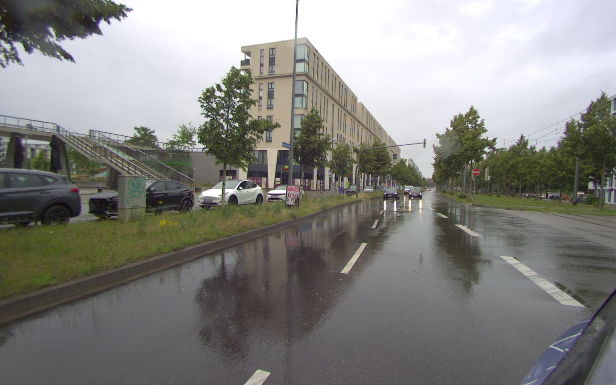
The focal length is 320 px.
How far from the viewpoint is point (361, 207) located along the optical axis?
38.8m

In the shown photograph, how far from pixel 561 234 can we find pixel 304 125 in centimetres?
1484

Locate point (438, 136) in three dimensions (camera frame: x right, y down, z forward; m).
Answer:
(18.47, -6.89, 43.71)

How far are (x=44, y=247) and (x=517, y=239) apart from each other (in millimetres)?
11226

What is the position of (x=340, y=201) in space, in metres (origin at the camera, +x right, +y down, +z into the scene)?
(2.68, 0.89, 23.44)

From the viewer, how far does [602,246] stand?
26.4 feet

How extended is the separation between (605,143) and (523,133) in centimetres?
3130

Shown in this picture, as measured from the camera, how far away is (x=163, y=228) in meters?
7.71

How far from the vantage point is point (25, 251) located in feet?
17.4

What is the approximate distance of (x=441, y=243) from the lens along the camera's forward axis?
27.1 ft

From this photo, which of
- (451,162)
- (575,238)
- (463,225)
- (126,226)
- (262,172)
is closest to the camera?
(126,226)

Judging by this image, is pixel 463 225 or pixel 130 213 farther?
pixel 463 225

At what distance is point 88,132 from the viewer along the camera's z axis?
45118mm

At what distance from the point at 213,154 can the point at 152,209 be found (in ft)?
11.5

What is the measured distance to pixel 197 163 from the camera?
62.8 meters

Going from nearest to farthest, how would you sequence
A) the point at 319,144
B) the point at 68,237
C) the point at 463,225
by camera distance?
the point at 68,237
the point at 463,225
the point at 319,144

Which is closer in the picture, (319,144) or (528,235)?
(528,235)

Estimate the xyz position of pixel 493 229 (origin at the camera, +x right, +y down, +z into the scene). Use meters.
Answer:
(6.61, 1.37, 11.07)

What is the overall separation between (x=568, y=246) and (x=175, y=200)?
1351 centimetres

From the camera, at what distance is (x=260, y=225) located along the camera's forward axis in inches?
380

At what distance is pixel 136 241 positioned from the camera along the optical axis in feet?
20.5

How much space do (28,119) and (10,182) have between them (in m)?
40.2

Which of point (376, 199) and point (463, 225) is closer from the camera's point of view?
point (463, 225)
